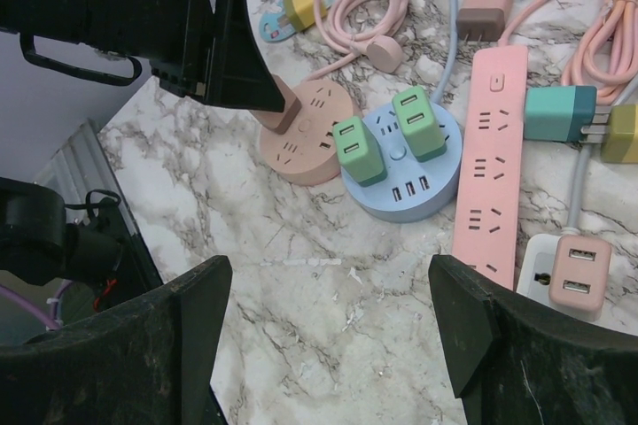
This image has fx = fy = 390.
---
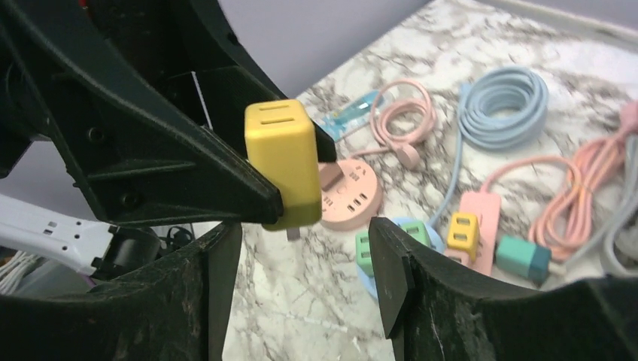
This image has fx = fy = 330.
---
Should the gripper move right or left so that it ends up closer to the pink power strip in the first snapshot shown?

right

